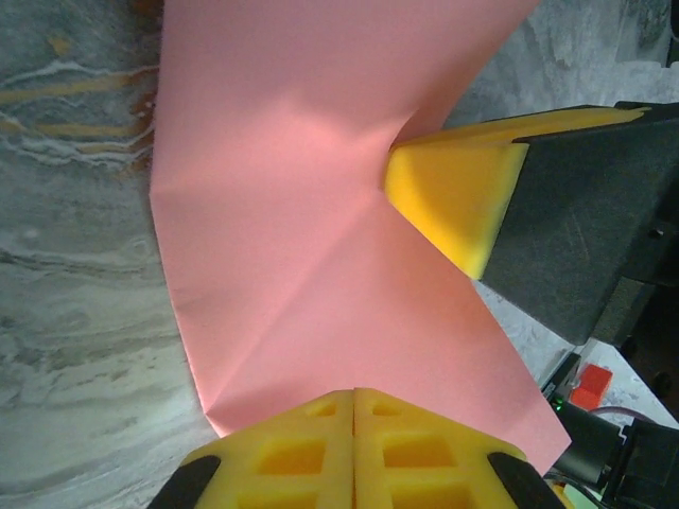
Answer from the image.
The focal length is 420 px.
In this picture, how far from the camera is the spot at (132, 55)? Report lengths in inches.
2.7 in
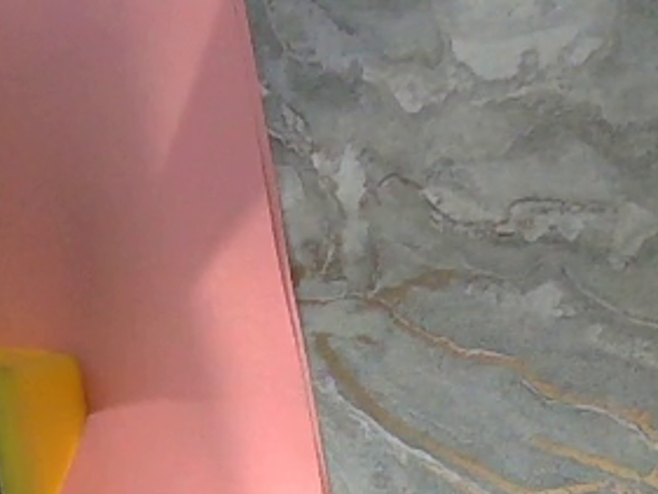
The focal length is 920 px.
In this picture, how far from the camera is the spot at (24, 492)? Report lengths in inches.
6.1 in
